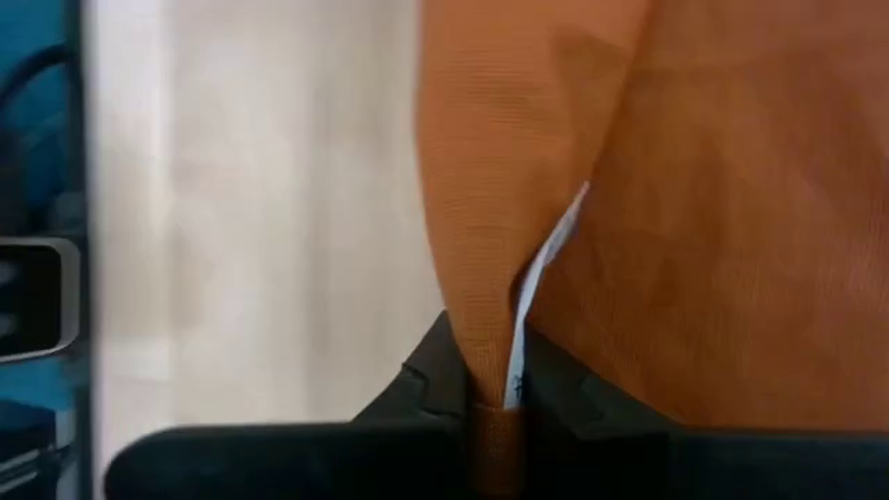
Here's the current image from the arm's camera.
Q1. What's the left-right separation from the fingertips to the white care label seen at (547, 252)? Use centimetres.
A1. Right: 1.1cm.

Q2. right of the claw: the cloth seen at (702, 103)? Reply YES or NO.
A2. YES.

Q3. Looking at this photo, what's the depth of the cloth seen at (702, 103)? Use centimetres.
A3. About 9.3cm.

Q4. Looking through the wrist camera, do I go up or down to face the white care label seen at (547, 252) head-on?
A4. Up.

